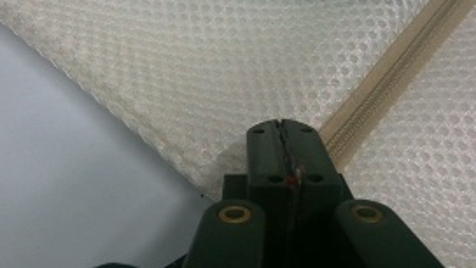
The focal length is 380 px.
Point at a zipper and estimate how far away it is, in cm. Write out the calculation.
Position in the image: (417, 41)
Opposite edges: (408, 26), (435, 48)
Size in the image = sqrt((435 - 408)^2 + (48 - 26)^2) = 35 px
Actual size: about 1.3 cm
Depth = focal length * actual size / size in the image = 380 * 1.3 / 35 = 14.1 cm
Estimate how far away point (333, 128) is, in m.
0.105
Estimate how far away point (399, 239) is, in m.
0.064
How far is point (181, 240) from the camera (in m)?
0.105
